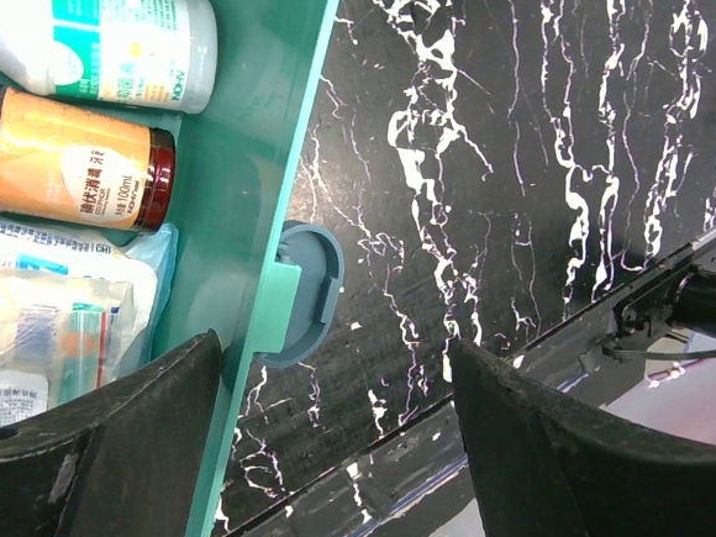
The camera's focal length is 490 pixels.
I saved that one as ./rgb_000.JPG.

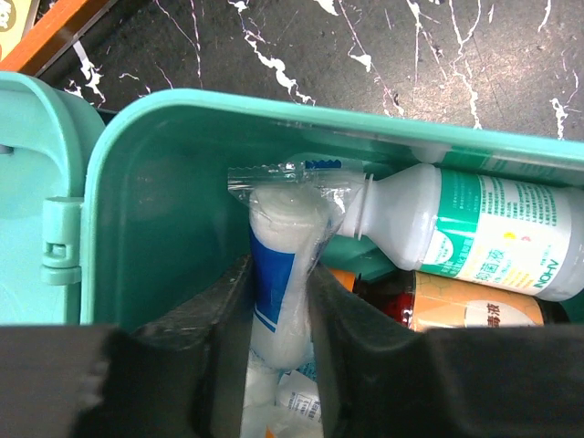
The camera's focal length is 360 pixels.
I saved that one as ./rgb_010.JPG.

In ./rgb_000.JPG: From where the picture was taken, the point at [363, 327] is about 31 cm away.
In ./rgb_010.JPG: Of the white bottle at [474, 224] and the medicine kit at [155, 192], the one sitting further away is the white bottle.
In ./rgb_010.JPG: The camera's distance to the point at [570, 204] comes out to 13 cm.
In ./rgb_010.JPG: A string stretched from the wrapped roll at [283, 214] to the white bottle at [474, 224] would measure 7 cm.
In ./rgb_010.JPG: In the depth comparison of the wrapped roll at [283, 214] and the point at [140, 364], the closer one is the point at [140, 364].
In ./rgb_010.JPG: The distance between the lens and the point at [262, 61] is 19 cm.
